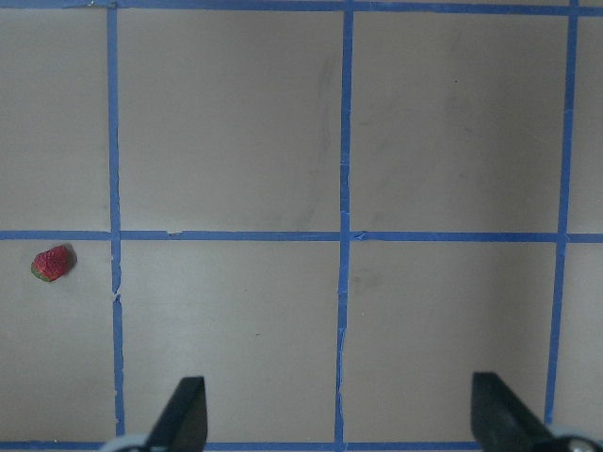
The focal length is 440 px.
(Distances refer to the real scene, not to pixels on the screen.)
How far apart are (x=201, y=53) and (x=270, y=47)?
7.2 centimetres

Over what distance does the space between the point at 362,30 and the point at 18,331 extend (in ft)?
1.589

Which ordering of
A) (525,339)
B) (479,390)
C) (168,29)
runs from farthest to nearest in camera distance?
(525,339) → (168,29) → (479,390)

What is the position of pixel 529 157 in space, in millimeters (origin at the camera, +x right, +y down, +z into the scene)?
(240, -74, 464)

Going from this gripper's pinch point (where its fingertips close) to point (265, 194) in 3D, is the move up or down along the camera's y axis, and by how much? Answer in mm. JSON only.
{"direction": "up", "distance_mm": 93}

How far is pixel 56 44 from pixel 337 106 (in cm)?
29.7

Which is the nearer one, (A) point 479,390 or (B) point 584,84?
(A) point 479,390

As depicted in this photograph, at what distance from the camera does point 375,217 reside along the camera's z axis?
46.7 centimetres

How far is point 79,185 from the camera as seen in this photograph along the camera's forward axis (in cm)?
45.8

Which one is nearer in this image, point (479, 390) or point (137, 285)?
point (479, 390)

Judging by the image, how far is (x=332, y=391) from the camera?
48.1 cm

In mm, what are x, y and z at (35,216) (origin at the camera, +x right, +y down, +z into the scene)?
(-282, -12, 460)

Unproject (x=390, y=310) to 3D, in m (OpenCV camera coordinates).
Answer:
(0.095, 0.090, 0.475)

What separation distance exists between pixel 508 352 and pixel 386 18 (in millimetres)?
382

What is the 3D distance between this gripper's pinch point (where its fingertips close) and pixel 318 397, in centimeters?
34.7

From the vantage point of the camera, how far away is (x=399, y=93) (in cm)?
45.6

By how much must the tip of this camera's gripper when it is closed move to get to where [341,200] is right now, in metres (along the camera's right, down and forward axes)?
(0.029, -0.087, 0.304)

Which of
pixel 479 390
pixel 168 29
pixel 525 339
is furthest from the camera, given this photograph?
pixel 525 339

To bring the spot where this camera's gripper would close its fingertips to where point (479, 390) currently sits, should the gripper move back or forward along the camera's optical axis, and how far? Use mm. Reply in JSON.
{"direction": "back", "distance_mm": 21}

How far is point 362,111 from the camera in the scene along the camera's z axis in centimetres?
45.7

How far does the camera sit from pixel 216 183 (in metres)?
0.461

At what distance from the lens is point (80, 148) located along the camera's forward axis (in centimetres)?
45.5

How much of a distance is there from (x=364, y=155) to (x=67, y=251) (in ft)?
1.081

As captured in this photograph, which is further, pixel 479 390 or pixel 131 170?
pixel 131 170

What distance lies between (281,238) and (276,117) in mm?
128

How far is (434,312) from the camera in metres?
0.476

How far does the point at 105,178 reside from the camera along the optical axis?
18.04 inches
